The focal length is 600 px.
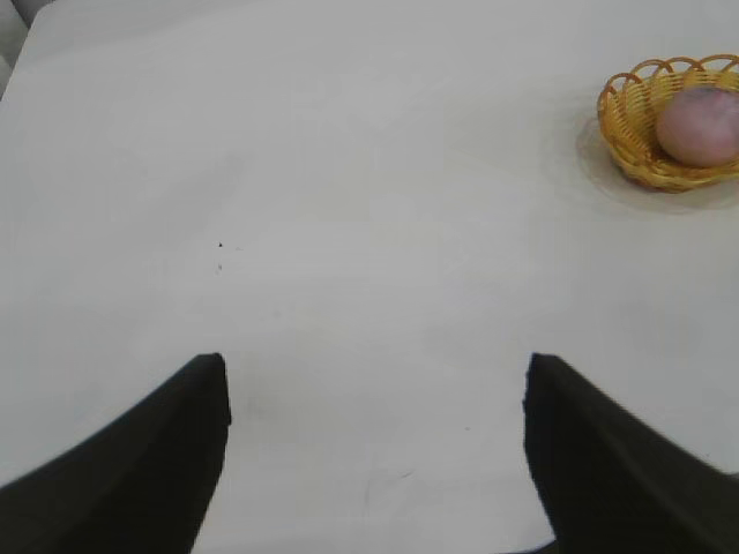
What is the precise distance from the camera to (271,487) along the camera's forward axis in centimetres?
34.1

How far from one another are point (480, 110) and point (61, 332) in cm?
36.9

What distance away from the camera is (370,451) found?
35.0 centimetres

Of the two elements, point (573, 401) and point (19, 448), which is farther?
point (19, 448)

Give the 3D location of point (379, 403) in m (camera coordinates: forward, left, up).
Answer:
(0.366, -0.002, -0.087)

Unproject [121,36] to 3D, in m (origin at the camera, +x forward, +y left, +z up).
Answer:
(0.602, 0.255, 0.226)

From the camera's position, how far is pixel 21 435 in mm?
365

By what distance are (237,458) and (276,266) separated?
13.7 cm

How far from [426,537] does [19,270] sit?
1.113 feet

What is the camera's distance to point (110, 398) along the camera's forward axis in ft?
1.235

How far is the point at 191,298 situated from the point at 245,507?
149mm

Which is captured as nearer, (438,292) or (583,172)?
(438,292)

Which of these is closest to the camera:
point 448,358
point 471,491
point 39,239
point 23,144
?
point 471,491

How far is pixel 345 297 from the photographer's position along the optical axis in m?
0.411

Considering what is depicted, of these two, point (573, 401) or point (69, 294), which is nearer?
point (573, 401)

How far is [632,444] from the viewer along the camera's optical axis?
87 millimetres

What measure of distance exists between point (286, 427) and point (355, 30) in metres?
0.405

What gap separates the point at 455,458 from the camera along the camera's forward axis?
1.135 ft

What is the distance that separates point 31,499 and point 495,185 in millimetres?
426

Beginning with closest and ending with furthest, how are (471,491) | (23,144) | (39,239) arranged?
(471,491), (39,239), (23,144)

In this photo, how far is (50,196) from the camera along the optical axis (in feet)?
1.569

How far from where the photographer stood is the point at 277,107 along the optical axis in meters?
0.530

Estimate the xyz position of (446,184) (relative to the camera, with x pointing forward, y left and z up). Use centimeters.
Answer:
(46.9, -5.5, 6.1)
